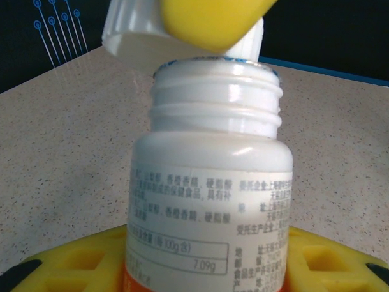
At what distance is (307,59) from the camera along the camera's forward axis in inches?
23.86

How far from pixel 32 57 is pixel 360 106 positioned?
68.7 cm

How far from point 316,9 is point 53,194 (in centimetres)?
61.5

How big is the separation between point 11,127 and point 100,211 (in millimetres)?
246

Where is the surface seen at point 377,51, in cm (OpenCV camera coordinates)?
(40.1, -20.5, 53.2)

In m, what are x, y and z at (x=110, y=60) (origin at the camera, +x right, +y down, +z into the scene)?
(-0.204, -0.206, 0.602)

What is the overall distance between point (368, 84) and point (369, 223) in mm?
375

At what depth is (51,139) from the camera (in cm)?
38.3

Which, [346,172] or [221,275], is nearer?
[221,275]

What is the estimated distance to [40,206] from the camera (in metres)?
0.29

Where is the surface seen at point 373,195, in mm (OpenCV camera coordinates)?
(224, 62, 305)

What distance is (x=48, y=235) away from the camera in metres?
0.26

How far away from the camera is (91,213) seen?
28.5 cm

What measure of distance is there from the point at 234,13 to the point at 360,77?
2.162ft

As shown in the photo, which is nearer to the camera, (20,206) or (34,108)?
(20,206)

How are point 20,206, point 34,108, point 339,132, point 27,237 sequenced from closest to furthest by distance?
point 27,237, point 20,206, point 339,132, point 34,108

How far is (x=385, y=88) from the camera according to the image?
0.51 metres

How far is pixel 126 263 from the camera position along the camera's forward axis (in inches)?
2.36

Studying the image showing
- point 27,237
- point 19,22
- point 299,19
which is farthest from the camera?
point 299,19

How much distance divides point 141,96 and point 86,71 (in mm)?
181

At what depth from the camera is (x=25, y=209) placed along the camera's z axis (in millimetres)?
289

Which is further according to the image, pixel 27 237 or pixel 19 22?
pixel 19 22

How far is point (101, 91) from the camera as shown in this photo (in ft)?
1.62
